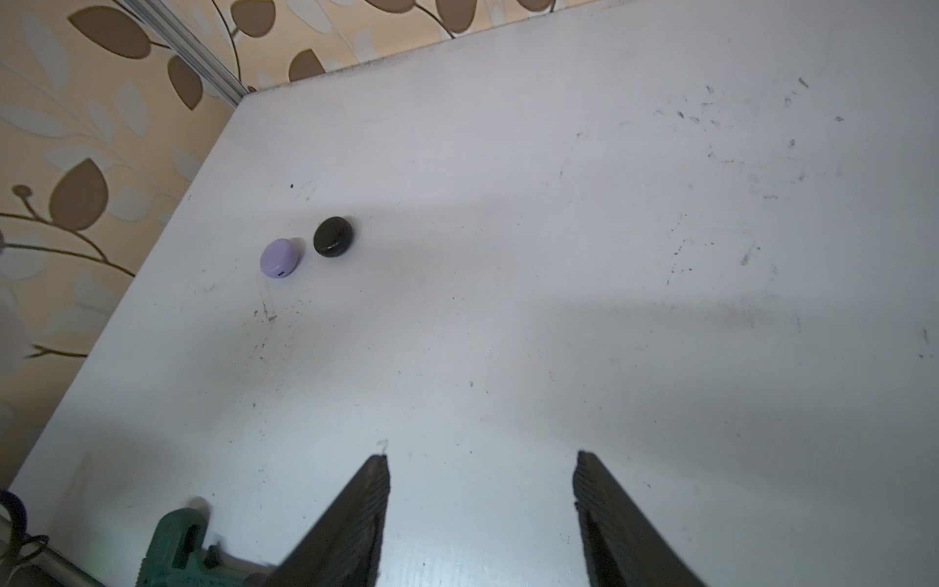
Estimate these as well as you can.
The sideways direction that takes the gripper away from the closed lilac case at x=280, y=258 is right.
the location of the black case at x=333, y=236 relative to the closed lilac case at x=280, y=258, in camera left/right, up/down, forward/back: 72 mm right, 23 mm up and 15 mm back
